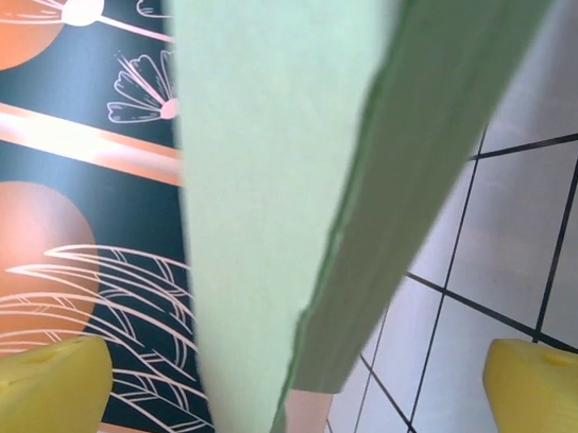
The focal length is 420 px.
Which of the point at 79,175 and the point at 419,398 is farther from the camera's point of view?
the point at 79,175

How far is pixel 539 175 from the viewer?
229 mm

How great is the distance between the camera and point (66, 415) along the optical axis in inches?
3.10

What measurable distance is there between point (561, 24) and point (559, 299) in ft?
0.531

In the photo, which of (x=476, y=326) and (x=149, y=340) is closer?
(x=476, y=326)

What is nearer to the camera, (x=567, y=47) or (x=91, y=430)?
(x=91, y=430)

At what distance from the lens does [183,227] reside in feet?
1.720

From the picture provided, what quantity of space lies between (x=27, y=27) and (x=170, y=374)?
464mm

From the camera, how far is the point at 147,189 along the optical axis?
521mm

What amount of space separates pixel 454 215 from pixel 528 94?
99 mm

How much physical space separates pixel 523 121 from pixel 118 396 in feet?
1.746

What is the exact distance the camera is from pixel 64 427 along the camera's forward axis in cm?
7.8

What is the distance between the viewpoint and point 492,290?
0.245m

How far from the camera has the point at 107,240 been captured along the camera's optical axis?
521mm

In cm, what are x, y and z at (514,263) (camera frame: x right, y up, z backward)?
(12.5, -2.6, -23.1)

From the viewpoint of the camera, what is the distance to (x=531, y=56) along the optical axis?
0.262m

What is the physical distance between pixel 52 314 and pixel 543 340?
52.8cm

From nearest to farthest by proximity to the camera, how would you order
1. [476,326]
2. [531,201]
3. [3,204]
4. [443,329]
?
[531,201] → [476,326] → [443,329] → [3,204]

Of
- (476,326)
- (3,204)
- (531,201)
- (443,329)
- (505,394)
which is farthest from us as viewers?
(3,204)

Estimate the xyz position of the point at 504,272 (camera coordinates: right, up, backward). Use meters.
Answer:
(0.123, -0.032, -0.239)

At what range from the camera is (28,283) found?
0.517 m

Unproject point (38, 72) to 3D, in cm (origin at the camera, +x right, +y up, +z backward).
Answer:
(-30.7, 17.7, -50.8)

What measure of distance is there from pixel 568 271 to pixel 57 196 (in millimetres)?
527
